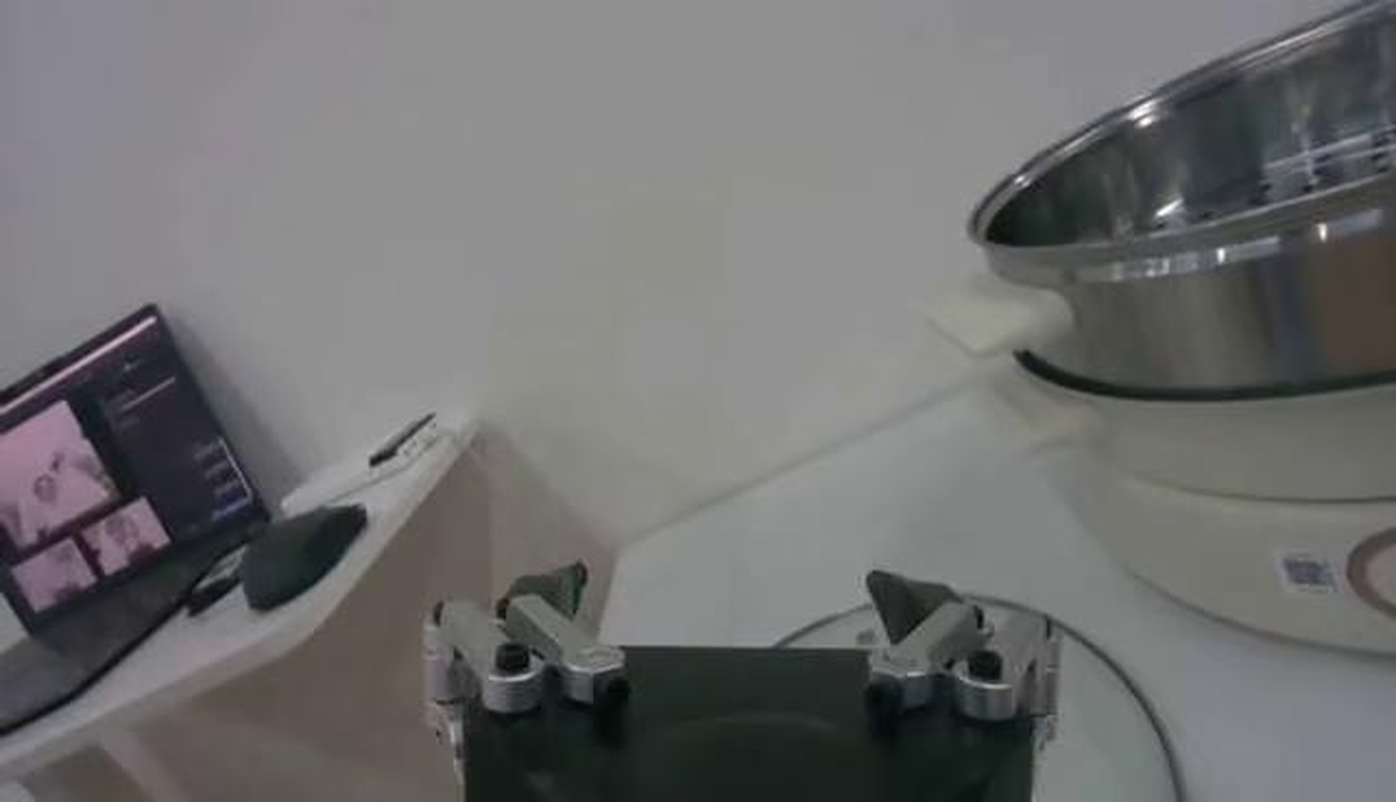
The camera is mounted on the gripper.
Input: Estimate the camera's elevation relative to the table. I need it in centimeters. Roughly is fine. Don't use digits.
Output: Thirty-four centimetres
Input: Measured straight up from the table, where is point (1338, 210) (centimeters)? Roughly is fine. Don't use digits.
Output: Twenty-two centimetres
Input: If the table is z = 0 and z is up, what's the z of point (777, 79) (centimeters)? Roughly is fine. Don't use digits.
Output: Thirty-four centimetres
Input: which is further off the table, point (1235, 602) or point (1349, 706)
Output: Point (1235, 602)
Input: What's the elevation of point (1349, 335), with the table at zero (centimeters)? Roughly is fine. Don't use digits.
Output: Seventeen centimetres
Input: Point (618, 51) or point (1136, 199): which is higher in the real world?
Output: Point (618, 51)
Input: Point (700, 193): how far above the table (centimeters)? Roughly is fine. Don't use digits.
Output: Twenty-eight centimetres
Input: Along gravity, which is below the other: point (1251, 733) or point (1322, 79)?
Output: Point (1251, 733)
